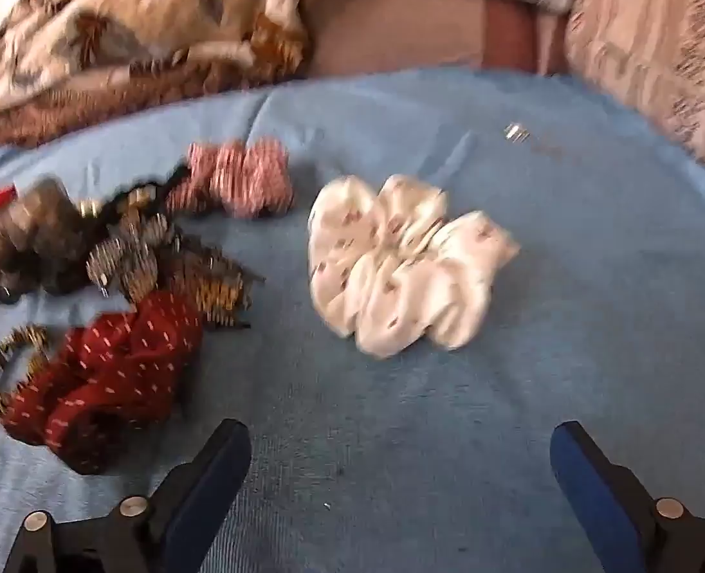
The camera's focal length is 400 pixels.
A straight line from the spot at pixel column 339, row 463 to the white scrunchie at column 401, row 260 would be 8.2cm long.
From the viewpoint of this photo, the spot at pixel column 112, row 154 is 35.2cm away.
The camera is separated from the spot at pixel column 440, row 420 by 13.6cm.
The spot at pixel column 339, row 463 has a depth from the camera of 12.7cm.
